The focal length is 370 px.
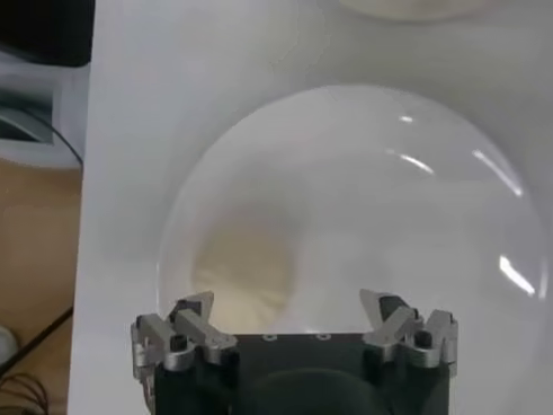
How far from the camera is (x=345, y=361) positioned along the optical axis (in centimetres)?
14.5

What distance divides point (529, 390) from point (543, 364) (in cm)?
2.6

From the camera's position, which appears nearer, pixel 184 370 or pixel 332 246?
pixel 184 370

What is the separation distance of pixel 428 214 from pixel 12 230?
111.6cm

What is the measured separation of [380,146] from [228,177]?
124mm

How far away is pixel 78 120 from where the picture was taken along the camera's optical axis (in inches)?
30.79

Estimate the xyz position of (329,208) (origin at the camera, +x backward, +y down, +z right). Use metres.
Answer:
(-0.306, 0.001, 0.043)

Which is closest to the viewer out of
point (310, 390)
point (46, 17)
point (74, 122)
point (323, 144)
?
point (310, 390)

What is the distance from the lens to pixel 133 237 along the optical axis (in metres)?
0.309

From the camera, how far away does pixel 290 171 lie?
0.300 meters

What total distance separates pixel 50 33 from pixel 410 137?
0.753 metres

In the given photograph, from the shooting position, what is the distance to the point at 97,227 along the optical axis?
0.309 meters

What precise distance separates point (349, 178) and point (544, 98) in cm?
17.8

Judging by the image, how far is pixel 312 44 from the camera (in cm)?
30.6

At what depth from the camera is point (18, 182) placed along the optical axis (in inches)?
39.75

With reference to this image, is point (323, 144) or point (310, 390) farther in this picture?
point (323, 144)

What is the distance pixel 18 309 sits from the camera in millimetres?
1022

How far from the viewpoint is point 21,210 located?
3.321ft

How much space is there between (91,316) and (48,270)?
858mm

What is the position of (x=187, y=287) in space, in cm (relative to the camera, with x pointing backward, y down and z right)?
(-30.5, 6.6, -7.4)

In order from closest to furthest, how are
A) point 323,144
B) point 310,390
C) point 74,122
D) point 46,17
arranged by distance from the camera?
point 310,390, point 323,144, point 46,17, point 74,122

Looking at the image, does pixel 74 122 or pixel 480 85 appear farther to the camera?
pixel 74 122

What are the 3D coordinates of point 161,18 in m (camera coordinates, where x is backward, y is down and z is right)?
(-0.303, -0.154, -0.094)
